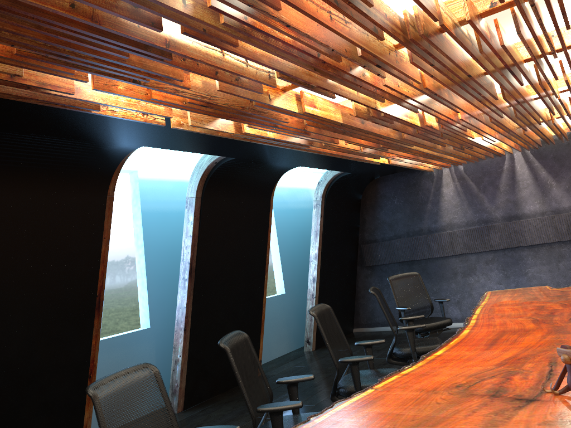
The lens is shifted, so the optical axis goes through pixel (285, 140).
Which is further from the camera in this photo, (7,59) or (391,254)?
(391,254)

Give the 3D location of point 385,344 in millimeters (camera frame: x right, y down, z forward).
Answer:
(1748, 3555, 8540)

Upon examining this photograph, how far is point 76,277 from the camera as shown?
5.03 metres

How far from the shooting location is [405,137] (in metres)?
6.09

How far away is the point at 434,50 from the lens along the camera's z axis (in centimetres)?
347

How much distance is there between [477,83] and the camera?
424 cm

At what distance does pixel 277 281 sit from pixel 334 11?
763 centimetres

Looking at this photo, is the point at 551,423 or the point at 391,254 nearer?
the point at 551,423

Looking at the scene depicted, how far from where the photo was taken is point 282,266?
9646mm

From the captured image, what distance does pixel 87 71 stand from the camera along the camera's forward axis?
284 cm

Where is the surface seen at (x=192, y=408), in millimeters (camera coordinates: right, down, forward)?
(-1215, 3482, 6360)

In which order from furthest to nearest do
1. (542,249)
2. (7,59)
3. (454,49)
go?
(542,249), (454,49), (7,59)

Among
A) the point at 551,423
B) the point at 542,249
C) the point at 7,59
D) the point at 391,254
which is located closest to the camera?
the point at 551,423

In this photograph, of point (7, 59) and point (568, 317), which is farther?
point (568, 317)

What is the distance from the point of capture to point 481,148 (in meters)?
7.69

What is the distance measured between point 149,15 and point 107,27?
8.4 inches

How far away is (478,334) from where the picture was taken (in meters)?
4.22

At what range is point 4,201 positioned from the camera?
444 cm

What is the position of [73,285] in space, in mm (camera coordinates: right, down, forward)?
(-2171, 1484, 5003)

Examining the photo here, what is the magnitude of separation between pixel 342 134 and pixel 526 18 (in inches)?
100

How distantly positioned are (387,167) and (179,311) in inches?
179

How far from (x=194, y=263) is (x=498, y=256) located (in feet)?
18.5

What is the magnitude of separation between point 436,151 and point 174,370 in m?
4.77
